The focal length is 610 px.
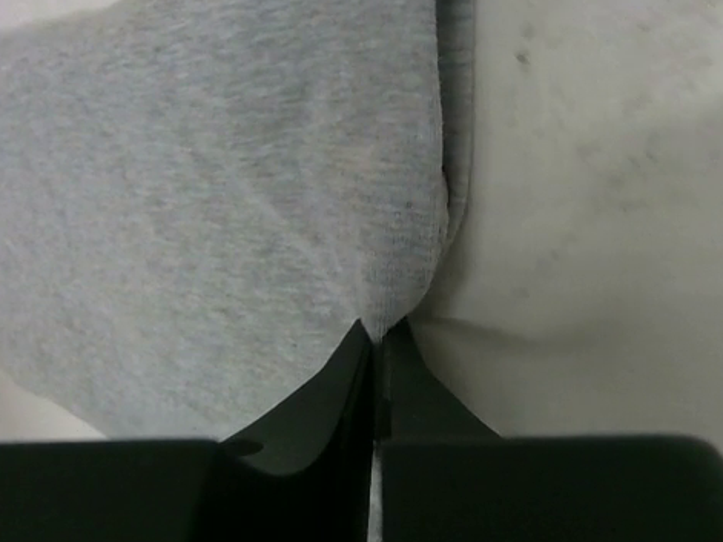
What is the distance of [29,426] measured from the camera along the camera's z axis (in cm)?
39.9

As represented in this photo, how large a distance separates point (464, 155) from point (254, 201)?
0.224 ft

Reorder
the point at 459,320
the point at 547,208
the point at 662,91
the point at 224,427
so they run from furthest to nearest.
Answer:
the point at 224,427
the point at 459,320
the point at 547,208
the point at 662,91

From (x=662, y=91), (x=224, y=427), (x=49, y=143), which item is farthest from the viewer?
(x=49, y=143)

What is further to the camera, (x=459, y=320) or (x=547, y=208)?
(x=459, y=320)

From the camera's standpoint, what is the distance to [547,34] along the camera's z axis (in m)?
0.11

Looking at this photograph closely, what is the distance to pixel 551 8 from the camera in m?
0.11

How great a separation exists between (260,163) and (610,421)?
0.357 ft

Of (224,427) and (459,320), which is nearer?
(459,320)

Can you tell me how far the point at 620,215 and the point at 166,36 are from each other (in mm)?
137

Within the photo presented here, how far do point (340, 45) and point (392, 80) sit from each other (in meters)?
0.02

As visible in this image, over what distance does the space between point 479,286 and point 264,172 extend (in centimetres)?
6.8

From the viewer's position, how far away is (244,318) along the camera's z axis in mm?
189

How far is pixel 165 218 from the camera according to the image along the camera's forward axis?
0.20m

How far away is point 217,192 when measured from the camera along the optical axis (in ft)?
0.60

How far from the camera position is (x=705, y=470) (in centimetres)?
3.2

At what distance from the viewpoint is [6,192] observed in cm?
27.1

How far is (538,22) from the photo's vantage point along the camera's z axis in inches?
4.35

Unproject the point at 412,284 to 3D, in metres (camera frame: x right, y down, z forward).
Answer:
(0.012, 0.003, 0.141)

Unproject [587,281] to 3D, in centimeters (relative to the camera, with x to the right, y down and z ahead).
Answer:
(4.6, 0.2, 11.9)

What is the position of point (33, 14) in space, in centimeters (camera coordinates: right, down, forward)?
(-12.8, -10.0, 23.9)

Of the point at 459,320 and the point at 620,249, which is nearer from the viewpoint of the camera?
the point at 620,249

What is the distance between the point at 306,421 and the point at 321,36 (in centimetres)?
9.4
